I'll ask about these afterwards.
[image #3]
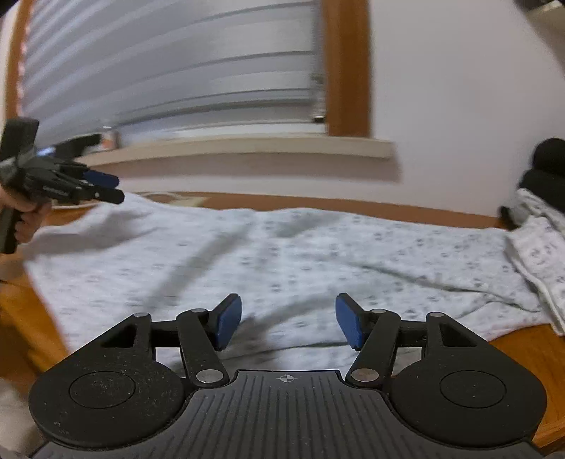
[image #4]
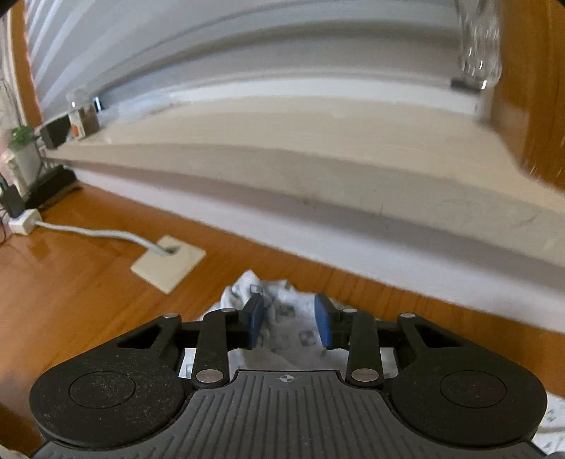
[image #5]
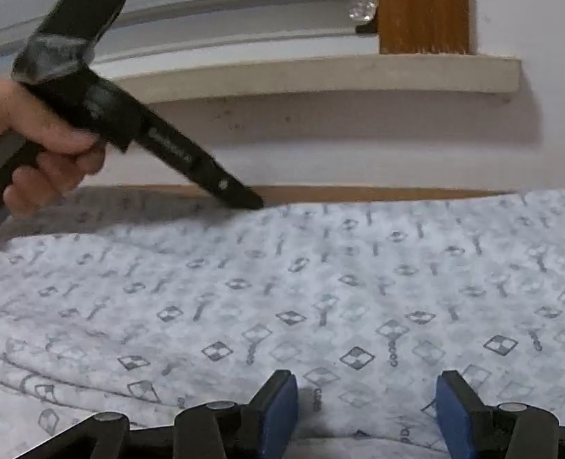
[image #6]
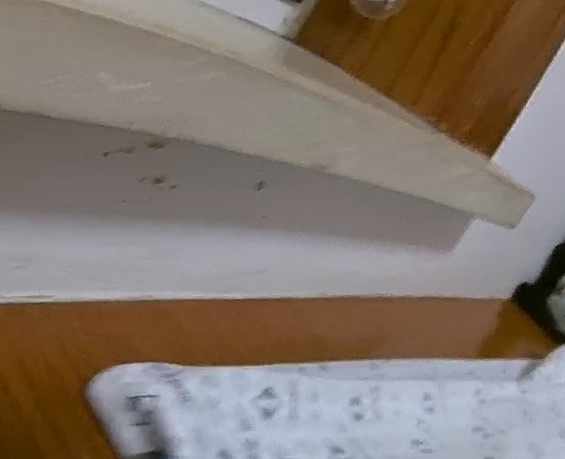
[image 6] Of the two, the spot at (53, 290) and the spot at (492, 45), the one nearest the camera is the spot at (53, 290).
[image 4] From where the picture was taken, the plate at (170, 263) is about 9.5 inches away.
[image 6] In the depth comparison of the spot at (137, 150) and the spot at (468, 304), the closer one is the spot at (137, 150).
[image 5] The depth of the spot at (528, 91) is 14.8 inches.
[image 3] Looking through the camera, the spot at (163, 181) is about 20.6 inches away.
